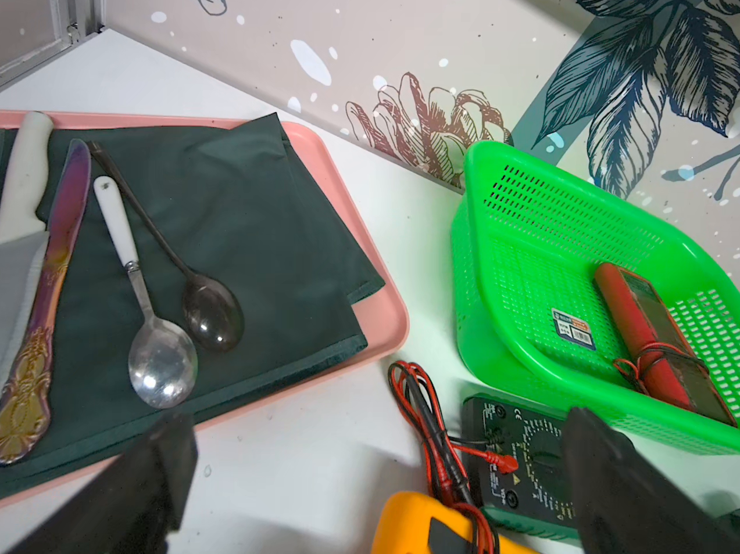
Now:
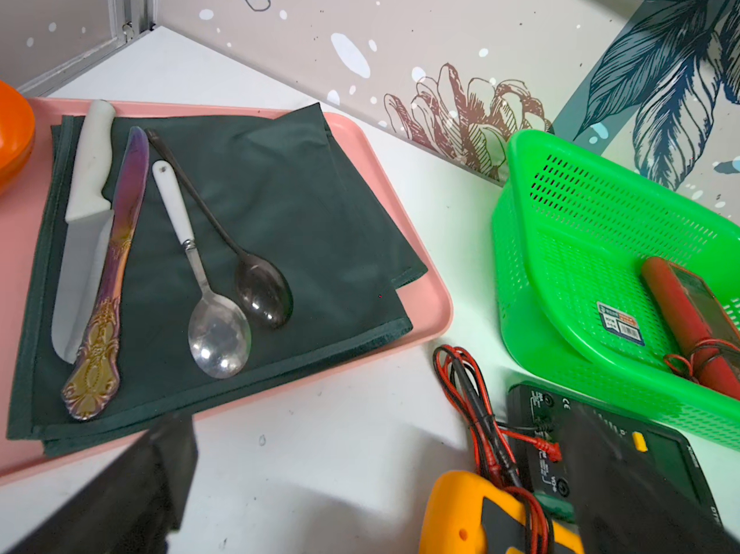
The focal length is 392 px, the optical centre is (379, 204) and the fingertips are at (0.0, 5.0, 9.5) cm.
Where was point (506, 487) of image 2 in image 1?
[456, 503]
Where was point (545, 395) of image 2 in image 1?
[497, 406]
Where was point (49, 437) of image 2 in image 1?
out of view
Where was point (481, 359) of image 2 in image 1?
[435, 373]
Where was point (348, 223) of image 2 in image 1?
[305, 237]
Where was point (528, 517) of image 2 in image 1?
[474, 533]
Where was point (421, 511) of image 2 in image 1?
[370, 535]
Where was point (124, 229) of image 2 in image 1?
[60, 251]
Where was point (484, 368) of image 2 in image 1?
[438, 382]
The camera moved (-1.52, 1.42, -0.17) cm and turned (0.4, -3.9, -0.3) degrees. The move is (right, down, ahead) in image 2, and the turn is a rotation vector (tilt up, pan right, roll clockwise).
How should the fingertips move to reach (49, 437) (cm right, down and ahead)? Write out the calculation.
Match in image 1: out of view, so can't triangulate
Depth ≈ 19.4 cm
Right of the camera ≈ -16.4 cm
Down from the camera ≈ 10.9 cm
From the fingertips = (right, down, depth) − fingertips = (-16.4, 10.9, 19.4) − (0.0, 5.0, 9.5) = (-16.4, 5.9, 9.9) cm
Would closing now pinch that exact spot? no
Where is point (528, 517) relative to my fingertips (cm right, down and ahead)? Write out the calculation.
Match in image 1: (474, 533)
Lens distortion: small
Without the rotation = (474, 533) rotated by (-0.4, 3.9, 0.3) degrees = (502, 545)
Disparity in y = 545 − 517 = 28 px
Pixels from centre = 545 − 204 = 341 px
Depth = (focal length × move down − pixels from centre × move ahead) ÷ disparity = (392 × 1.42 − 341 × (-0.17)) ÷ 28 = (556.64 − (-57.97)) ÷ 28 = 614.61 ÷ 28 = 22.0 cm
Right of the camera ≈ 8.4 cm
Down from the camera ≈ 16.5 cm
From the fingertips = (right, down, depth) − fingertips = (8.4, 16.5, 22.0) − (0.0, 5.0, 9.5) = (8.4, 11.5, 12.5) cm
Would closing now pinch that exact spot? no
